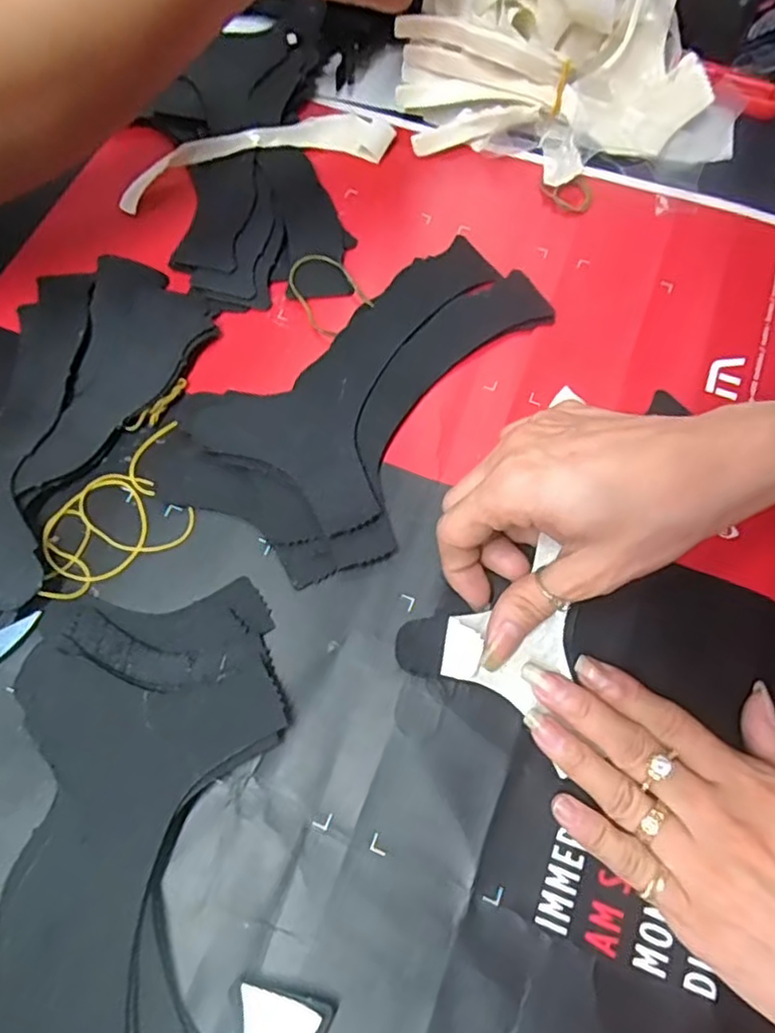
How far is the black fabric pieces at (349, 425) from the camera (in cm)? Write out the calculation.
Endpoints: (511, 272), (294, 587)
True size ≈ 19.4 cm
Size in the image = √((511 - 294)² + (587 - 272)²) = 383 px
Focal length ≈ 640 px
Distance = focal length · true size / size in the image = 640 · 19.4 / 383 = 32.4 cm
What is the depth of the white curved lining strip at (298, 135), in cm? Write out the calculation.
Endpoints: (125, 190), (396, 133)
True size ≈ 16.7 cm
Size in the image = √((396 - 125)² + (190 - 133)²) = 277 px
Distance = focal length · true size / size in the image = 640 · 16.7 / 277 = 38.6 cm
